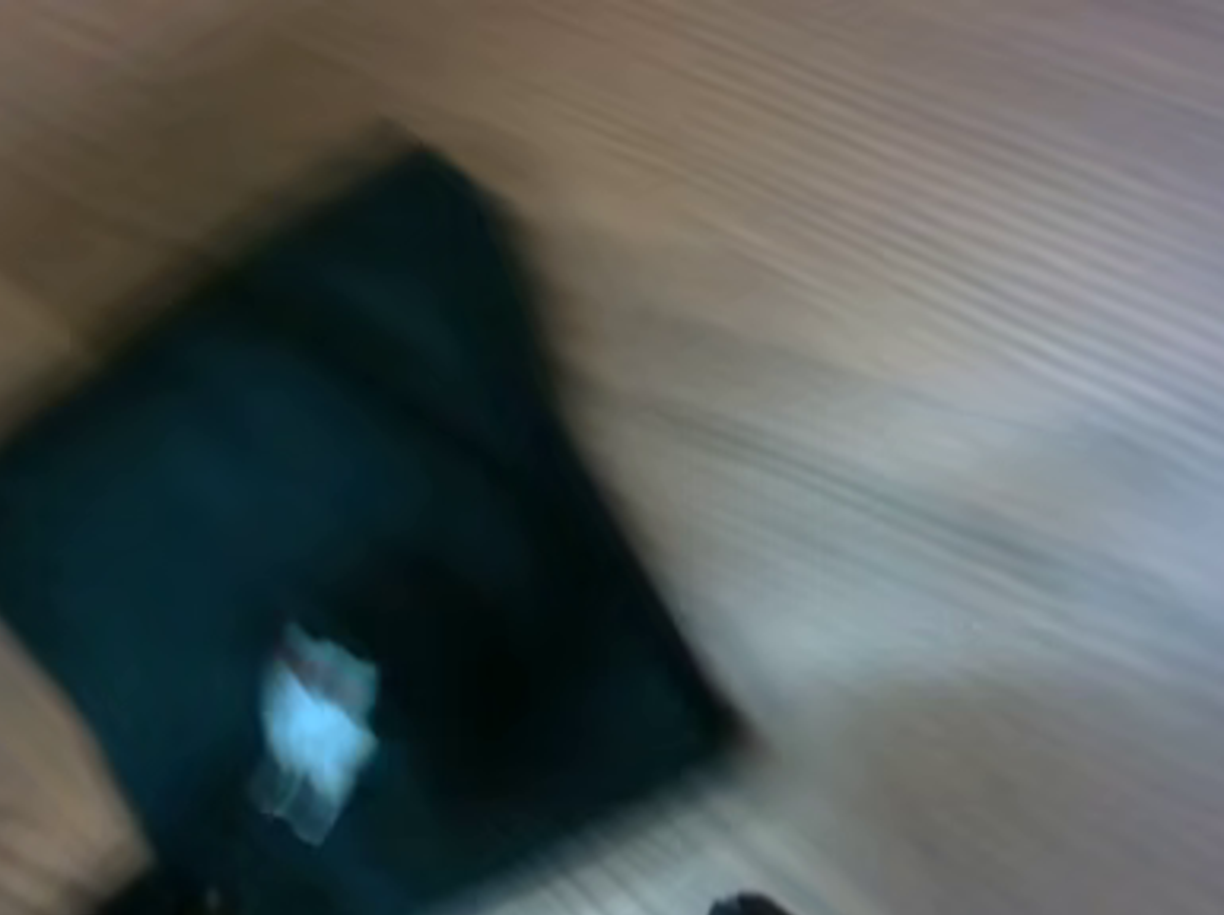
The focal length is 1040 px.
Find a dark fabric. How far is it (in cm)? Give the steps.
Pixel: (303, 471)
Opposite edges: (174, 312), (510, 863)
Size in pixels = √((510 − 174)² + (863 − 312)²) = 645 px
Real size ≈ 19.7 cm
Depth = focal length × real size / size in pixels = 1040 × 19.7 / 645 = 31.8 cm
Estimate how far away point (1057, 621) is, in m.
0.232
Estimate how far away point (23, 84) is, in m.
0.383
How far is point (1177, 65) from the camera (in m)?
0.223
